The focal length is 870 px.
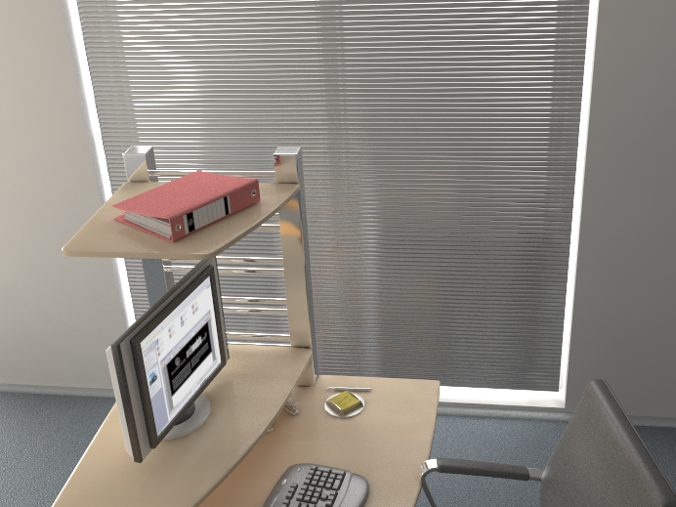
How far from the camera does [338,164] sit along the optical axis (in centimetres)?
354

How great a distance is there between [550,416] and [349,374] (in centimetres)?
92

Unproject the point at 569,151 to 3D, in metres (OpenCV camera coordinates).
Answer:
(0.90, -0.39, 3.37)

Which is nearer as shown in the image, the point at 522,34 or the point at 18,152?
the point at 522,34

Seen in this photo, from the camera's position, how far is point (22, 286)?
398cm

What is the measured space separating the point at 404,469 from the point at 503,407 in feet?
4.79

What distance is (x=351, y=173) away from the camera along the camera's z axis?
355 cm

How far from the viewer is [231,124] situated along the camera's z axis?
3535mm

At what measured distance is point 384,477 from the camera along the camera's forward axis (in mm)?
2510

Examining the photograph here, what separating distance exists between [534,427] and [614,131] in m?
1.36

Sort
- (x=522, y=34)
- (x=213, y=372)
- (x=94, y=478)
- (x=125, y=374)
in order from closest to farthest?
(x=125, y=374)
(x=94, y=478)
(x=213, y=372)
(x=522, y=34)

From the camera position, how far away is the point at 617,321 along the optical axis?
11.8ft

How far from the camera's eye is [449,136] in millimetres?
3416

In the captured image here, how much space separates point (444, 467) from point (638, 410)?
5.47ft

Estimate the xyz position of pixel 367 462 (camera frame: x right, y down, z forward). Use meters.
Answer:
(0.09, 0.62, 2.57)

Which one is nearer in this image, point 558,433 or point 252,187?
point 252,187

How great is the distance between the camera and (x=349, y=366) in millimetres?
3997

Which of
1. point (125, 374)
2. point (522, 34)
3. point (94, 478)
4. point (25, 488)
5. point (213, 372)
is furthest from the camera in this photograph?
point (25, 488)

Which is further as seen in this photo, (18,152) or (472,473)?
(18,152)

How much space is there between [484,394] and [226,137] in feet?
5.37

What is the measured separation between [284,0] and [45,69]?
102 cm

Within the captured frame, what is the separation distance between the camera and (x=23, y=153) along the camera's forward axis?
3661 millimetres

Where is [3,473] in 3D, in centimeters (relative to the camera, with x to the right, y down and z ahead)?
(-144, 95, 372)
